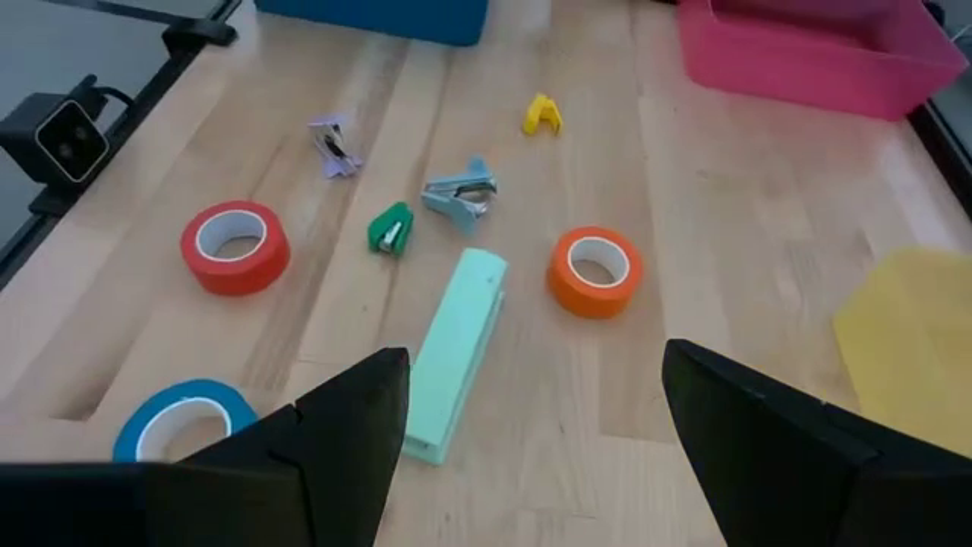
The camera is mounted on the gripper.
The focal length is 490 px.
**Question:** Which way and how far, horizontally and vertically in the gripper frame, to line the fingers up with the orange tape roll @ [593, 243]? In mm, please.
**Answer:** 63 mm right, 45 mm down.

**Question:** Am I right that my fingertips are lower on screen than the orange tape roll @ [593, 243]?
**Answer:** Yes.

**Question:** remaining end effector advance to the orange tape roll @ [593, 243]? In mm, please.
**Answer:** 238 mm.

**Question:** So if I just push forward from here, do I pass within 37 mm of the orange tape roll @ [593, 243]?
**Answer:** No

